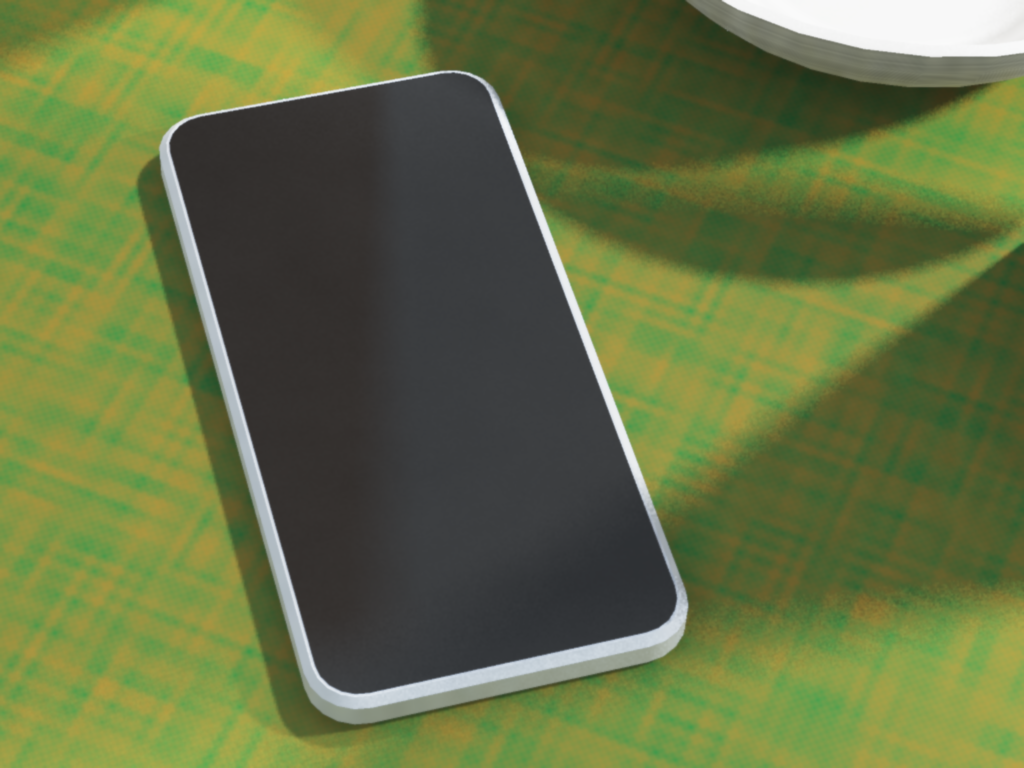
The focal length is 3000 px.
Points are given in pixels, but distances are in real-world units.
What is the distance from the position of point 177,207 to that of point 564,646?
0.416 feet

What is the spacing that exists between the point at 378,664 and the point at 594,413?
0.225ft

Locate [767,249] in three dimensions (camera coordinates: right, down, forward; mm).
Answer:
(51, -27, 598)

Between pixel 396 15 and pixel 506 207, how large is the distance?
2.59 inches

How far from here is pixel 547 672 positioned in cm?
52.9

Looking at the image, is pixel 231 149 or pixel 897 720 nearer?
pixel 897 720

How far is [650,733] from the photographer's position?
52.8cm

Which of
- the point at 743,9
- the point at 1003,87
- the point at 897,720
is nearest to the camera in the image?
the point at 897,720

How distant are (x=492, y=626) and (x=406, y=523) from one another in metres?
0.027

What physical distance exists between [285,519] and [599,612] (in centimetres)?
6.0

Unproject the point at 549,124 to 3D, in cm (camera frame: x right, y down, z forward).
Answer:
(0.8, -5.3, 61.8)

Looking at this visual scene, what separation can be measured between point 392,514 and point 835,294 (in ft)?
0.347

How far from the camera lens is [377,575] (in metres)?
0.537

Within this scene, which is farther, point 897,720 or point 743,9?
point 743,9

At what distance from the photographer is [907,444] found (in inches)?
22.41

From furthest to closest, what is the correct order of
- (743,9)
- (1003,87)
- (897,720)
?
(1003,87)
(743,9)
(897,720)

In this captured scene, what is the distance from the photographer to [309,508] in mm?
545

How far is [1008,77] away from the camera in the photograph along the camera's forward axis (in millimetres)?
595

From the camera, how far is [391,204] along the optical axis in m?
0.592

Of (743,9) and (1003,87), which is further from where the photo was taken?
(1003,87)

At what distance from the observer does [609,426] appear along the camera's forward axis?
55.9cm

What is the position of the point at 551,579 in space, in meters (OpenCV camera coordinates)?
(0.007, 0.035, 0.537)

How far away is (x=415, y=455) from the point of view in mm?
554
